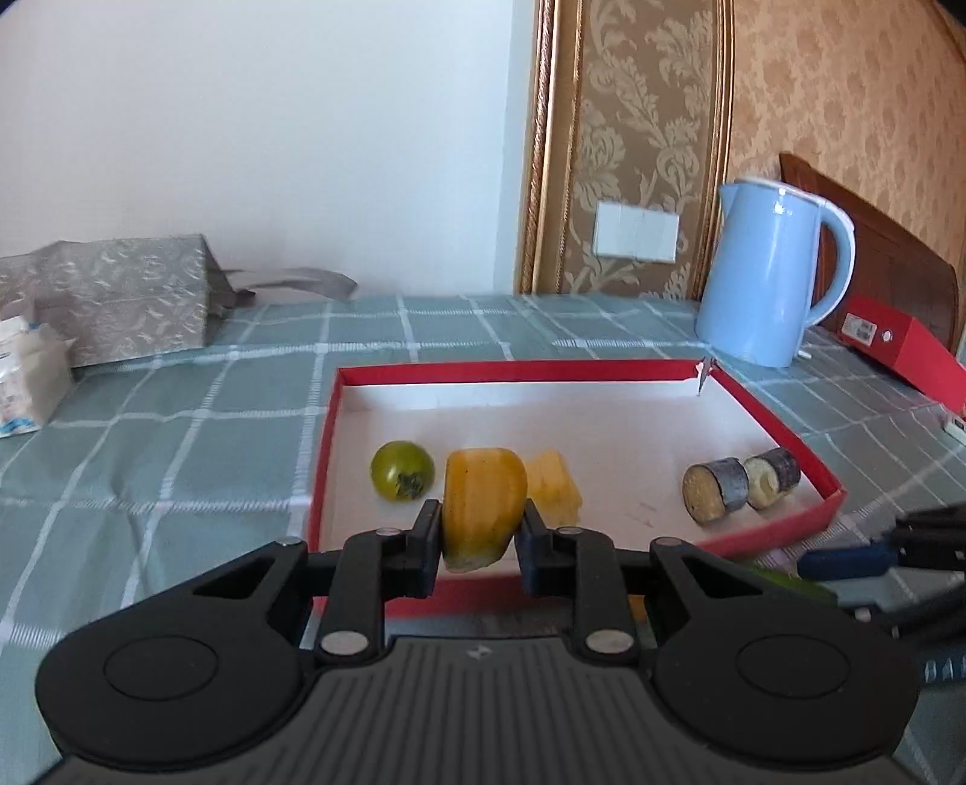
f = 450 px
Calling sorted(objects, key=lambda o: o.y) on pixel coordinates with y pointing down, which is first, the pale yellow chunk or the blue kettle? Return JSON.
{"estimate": "the blue kettle"}
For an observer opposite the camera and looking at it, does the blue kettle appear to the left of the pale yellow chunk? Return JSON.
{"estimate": "yes"}
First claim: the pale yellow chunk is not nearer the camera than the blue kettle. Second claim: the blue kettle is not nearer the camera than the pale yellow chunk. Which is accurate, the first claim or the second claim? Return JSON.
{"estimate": "the second claim"}
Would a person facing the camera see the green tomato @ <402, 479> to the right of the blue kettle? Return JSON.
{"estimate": "yes"}
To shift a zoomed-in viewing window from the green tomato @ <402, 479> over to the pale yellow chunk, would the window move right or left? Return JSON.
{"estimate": "right"}
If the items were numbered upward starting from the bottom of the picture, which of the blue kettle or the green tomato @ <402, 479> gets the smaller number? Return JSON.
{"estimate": "the green tomato"}
